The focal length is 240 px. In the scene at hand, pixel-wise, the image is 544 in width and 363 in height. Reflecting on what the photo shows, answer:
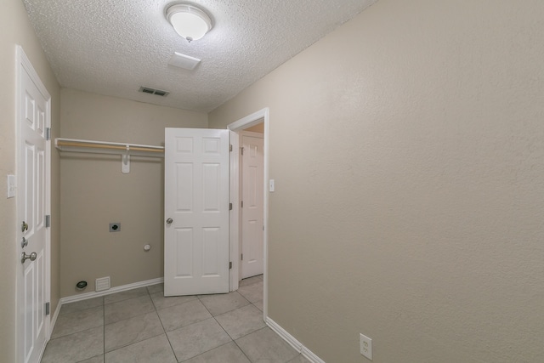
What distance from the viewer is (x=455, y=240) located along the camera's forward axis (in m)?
1.11

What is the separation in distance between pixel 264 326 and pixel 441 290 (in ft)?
5.34

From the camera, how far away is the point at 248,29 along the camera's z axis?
1.70 metres

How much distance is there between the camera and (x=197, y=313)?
2.47 metres

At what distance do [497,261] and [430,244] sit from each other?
0.25m

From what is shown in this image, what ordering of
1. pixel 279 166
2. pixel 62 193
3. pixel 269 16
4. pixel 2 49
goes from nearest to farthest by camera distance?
pixel 2 49, pixel 269 16, pixel 279 166, pixel 62 193

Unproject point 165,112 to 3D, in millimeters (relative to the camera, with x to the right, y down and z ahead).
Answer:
(-1470, -949, 3316)

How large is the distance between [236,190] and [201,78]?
1.34m

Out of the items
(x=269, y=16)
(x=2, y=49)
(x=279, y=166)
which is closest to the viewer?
(x=2, y=49)

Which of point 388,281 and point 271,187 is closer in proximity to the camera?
point 388,281

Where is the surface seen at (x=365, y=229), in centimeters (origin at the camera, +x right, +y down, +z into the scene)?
(58, 30, 150)

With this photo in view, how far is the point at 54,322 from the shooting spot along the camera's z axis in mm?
2268

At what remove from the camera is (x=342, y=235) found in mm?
1640

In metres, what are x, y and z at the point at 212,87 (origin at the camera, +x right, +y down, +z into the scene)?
(-0.67, -1.06, 2.71)

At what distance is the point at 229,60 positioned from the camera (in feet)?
7.02

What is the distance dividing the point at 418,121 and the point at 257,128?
261 centimetres

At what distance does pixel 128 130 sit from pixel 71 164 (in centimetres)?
72

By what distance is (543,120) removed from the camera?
35.2 inches

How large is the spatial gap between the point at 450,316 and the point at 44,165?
9.86 feet

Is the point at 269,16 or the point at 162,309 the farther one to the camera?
the point at 162,309

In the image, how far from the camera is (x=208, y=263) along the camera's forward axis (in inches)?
115

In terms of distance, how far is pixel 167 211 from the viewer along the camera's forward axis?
287cm
